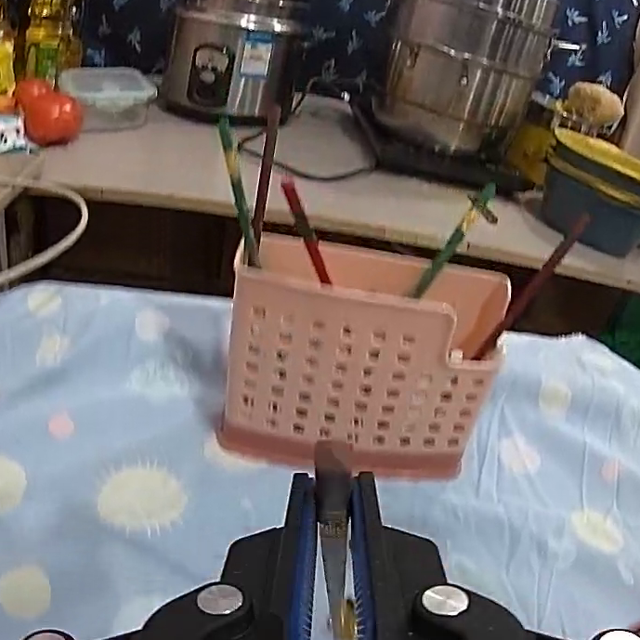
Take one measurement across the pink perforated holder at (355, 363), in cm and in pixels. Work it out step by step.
Actual size ≈ 17.9 cm
Opposite edges: (229, 343), (493, 377)
Apparent size = sqrt((493 - 229)^2 + (377 - 343)^2) = 266 px
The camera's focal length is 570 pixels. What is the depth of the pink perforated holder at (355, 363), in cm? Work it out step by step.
Distance from the camera = focal length * actual size / apparent size = 570 * 17.9 / 266 = 38.4 cm
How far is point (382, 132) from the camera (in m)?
0.927
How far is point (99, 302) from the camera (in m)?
0.481
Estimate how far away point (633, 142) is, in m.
1.091
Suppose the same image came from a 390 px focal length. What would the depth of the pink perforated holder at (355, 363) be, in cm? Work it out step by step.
Distance from the camera = focal length * actual size / apparent size = 390 * 17.9 / 266 = 26.2 cm
